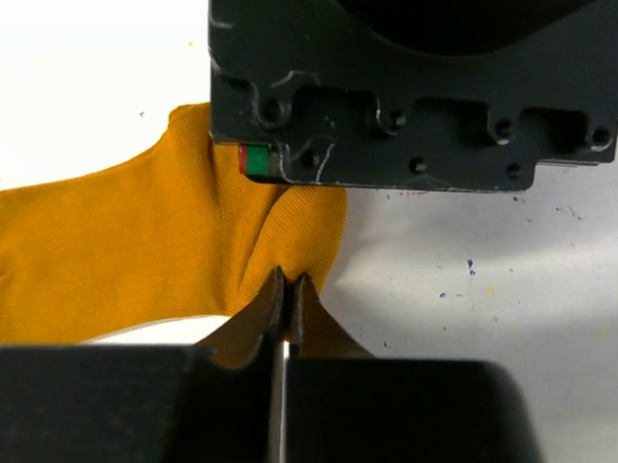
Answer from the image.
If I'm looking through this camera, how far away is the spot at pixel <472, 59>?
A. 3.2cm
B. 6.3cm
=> B
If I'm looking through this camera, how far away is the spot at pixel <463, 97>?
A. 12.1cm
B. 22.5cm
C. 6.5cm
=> C
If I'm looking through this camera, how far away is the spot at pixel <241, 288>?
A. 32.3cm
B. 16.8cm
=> B
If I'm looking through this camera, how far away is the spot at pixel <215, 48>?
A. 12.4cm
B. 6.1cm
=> B
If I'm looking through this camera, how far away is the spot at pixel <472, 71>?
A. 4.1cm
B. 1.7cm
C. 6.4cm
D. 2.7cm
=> C
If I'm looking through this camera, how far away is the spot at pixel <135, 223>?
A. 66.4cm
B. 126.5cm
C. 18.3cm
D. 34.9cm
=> C
